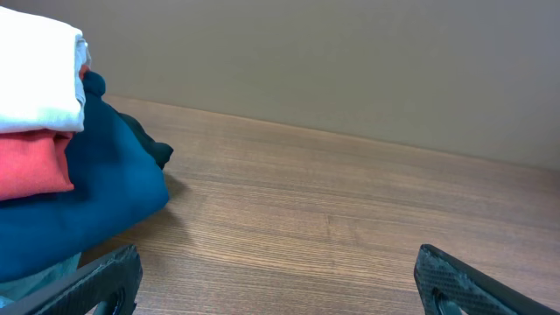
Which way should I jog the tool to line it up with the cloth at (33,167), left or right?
left
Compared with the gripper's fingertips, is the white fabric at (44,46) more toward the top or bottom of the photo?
top
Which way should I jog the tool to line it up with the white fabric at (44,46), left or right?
left
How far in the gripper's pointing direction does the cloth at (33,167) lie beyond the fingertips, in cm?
10.1
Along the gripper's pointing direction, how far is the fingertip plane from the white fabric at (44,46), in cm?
17.6
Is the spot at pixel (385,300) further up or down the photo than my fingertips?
down
